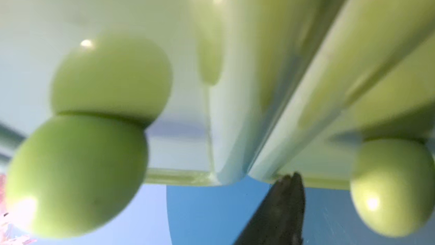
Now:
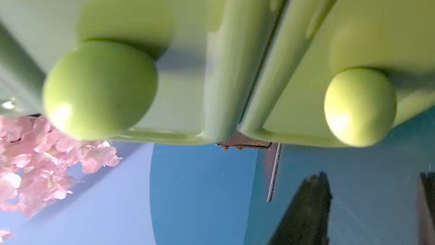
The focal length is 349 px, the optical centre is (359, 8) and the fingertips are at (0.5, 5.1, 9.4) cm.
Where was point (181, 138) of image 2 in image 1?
[188, 179]
